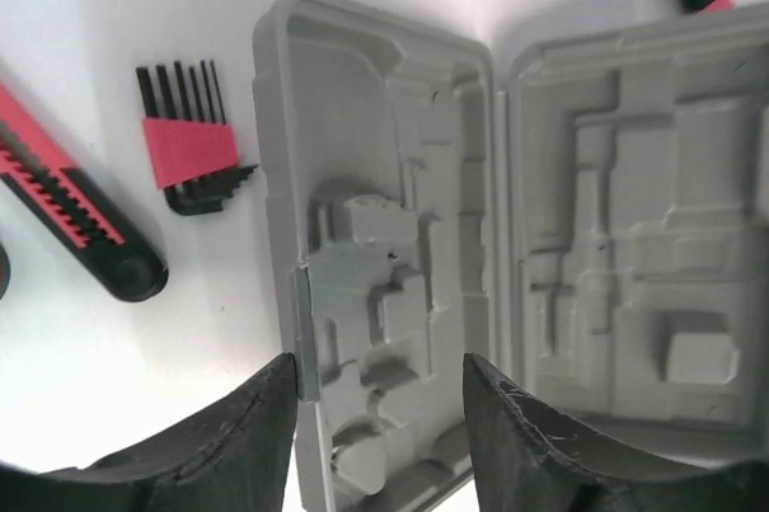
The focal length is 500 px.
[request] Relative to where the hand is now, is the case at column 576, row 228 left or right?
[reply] Right.
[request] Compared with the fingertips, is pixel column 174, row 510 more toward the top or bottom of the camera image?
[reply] Bottom.
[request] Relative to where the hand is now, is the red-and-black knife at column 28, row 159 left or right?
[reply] Left.
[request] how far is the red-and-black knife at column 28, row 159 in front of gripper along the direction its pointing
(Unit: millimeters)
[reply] 82 mm.
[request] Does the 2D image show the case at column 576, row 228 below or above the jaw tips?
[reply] Above.
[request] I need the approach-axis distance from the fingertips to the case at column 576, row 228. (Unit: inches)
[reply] 3.9 in.
